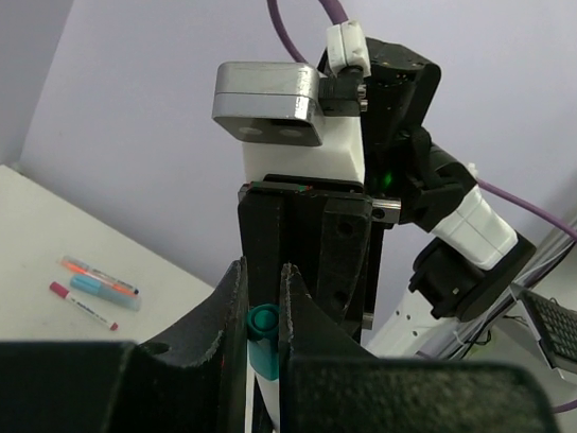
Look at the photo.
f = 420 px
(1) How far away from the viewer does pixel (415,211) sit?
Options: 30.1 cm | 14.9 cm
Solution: 30.1 cm
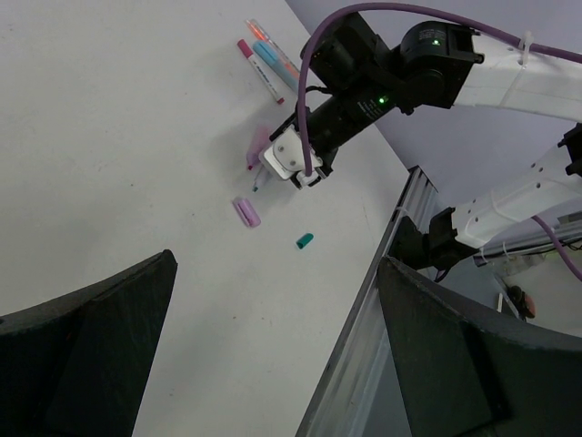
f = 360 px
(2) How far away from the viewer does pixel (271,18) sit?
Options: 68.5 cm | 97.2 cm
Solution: 68.5 cm
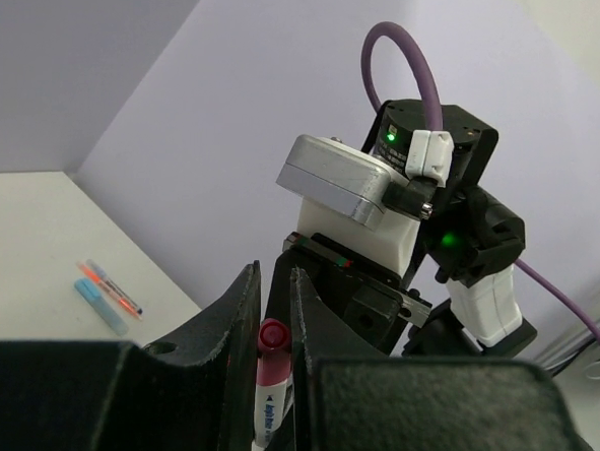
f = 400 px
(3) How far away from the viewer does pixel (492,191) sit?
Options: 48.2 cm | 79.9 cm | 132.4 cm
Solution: 79.9 cm
